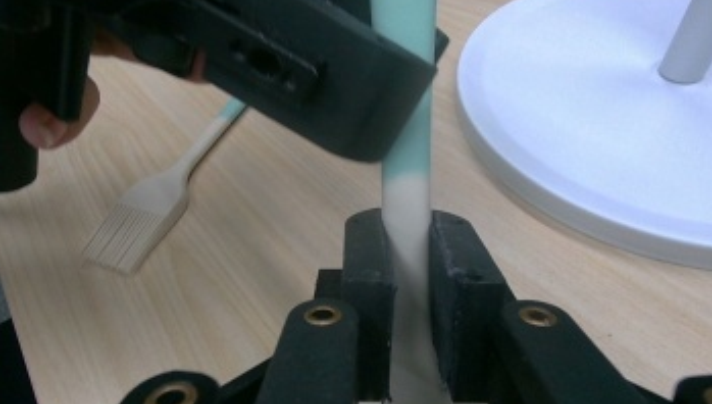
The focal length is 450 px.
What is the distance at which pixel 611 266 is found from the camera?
6.32 inches

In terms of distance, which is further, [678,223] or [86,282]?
[86,282]

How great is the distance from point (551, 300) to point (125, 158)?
0.726 ft

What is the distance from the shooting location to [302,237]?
190 mm

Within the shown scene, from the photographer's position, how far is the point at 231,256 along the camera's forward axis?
189 mm

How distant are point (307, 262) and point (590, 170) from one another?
12.1cm

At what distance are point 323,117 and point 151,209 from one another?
0.531 feet

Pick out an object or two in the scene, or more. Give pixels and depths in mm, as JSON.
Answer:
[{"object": "pastry brush", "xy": [139, 227], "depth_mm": 199}]

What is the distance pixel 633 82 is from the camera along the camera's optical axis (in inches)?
8.21

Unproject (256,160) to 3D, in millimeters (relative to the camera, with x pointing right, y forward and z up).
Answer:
(-50, 227, 21)

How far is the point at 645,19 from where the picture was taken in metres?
0.239

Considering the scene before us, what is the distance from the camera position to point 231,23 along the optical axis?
78 mm

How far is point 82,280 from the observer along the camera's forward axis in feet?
0.629

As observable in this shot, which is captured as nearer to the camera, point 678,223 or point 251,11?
point 251,11

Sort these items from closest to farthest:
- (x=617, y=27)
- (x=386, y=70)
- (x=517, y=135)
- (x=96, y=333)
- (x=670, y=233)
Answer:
(x=386, y=70), (x=670, y=233), (x=96, y=333), (x=517, y=135), (x=617, y=27)

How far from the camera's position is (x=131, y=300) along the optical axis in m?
0.181

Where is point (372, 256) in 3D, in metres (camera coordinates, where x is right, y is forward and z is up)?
(0.003, 0.077, -0.010)
